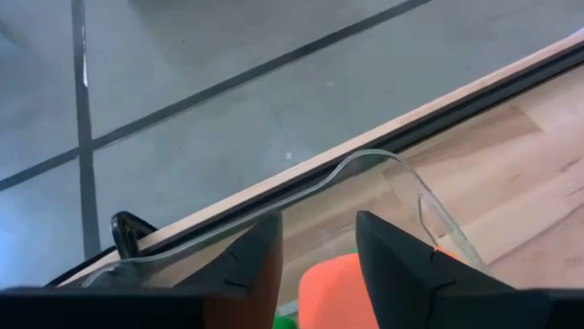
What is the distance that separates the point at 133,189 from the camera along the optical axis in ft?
4.525

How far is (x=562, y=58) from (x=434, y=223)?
0.838 feet

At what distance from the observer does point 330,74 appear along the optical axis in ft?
5.031

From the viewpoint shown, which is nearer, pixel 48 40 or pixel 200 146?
pixel 200 146

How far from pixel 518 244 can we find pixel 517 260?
15 millimetres

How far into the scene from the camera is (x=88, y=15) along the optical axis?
220.4 centimetres

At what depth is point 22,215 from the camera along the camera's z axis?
4.660 ft

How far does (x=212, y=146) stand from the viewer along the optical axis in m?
1.422

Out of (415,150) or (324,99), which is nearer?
(415,150)

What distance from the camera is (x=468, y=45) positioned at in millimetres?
1484

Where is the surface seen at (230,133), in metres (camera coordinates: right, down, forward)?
(-0.287, -0.146, 1.444)

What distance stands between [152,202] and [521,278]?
1337 mm

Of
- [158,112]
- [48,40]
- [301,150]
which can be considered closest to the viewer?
[301,150]

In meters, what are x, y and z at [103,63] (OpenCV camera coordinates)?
(-1.167, -0.629, 1.899)

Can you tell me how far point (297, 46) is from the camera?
5.487ft

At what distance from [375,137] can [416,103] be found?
1.148 metres

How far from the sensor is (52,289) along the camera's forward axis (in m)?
0.036

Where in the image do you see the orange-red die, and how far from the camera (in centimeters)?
(334, 294), 13.4 centimeters
